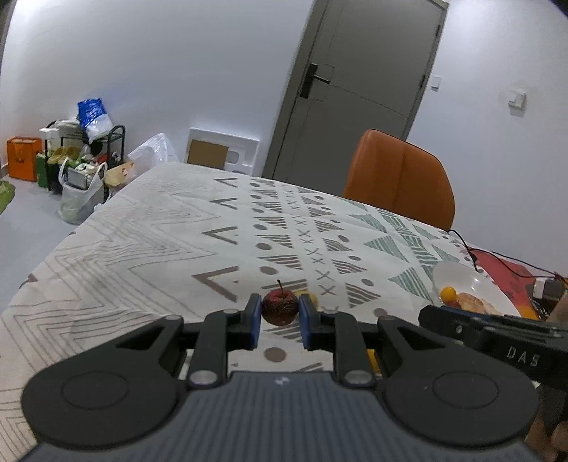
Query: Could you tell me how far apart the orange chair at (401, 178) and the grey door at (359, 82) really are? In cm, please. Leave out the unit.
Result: 99.1
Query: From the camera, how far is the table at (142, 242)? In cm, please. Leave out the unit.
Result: 25.5
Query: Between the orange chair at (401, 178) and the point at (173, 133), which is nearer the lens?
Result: orange chair at (401, 178)
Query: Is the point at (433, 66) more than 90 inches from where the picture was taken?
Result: nope
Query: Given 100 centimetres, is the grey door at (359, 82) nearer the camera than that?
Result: nope
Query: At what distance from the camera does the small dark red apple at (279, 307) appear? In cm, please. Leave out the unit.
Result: 13.7
